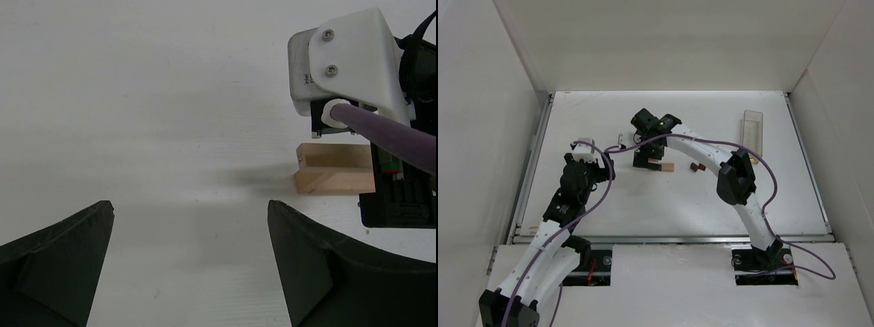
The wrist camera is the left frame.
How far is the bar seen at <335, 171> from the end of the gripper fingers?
0.185m
